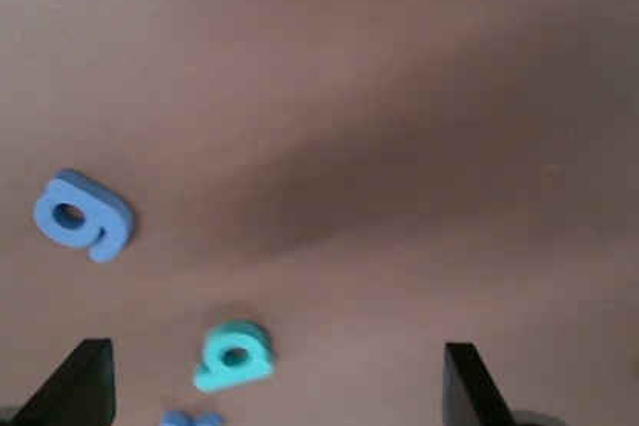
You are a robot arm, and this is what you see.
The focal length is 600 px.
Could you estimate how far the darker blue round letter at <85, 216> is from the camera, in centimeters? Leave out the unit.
20.9

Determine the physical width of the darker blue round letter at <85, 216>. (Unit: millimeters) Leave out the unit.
34

